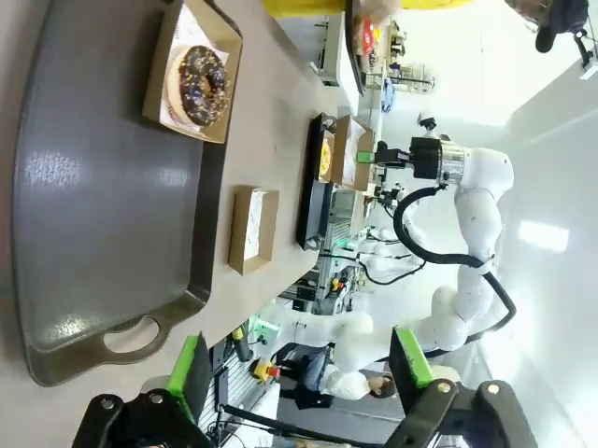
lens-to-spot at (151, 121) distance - 31 centimeters
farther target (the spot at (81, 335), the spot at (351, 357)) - The spot at (351, 357)
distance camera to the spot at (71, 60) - 20 centimeters
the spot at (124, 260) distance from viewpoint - 31 centimeters
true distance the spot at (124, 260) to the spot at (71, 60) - 20 centimeters
